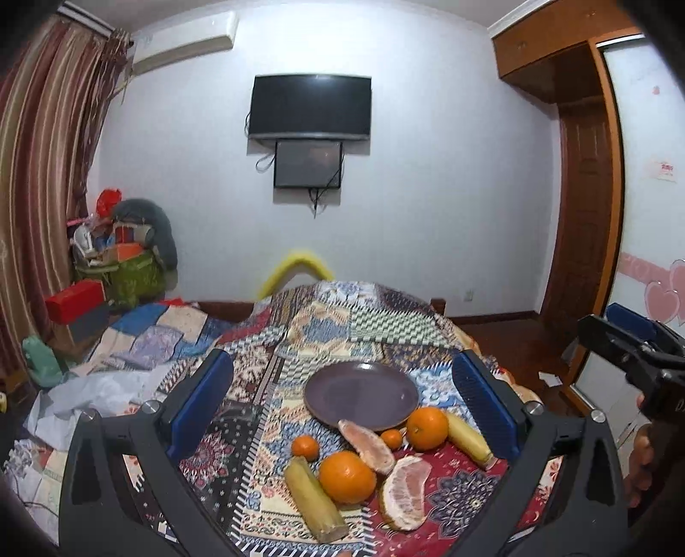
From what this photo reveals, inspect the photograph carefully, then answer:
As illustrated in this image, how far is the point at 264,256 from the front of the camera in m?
1.619

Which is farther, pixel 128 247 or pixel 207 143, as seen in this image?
pixel 207 143

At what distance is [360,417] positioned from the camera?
36.9 centimetres

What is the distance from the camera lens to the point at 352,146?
4.834 ft

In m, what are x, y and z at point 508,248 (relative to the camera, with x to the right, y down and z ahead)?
(1.309, -0.222, 1.788)

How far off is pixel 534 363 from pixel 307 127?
209.9cm

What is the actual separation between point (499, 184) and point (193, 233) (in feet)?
7.160

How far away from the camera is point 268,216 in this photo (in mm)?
1551

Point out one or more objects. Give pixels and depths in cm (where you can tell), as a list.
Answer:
- wooden door [587, 206]
- patchwork cloth [343, 326]: 71.9 cm
- empty dark purple plate [362, 394]: 42.7 cm

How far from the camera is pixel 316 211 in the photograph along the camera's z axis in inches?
62.10

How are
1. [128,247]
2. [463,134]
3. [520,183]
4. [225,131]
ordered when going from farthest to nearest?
[520,183], [463,134], [225,131], [128,247]

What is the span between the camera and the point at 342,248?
5.448 ft

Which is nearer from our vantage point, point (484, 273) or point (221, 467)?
point (221, 467)

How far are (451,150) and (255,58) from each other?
145.9 centimetres

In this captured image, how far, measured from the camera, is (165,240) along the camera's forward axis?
1.402m

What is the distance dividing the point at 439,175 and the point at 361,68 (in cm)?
89.0

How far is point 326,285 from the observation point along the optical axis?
877 millimetres

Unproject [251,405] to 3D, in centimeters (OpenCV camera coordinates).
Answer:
(-14.6, 20.4, 36.4)
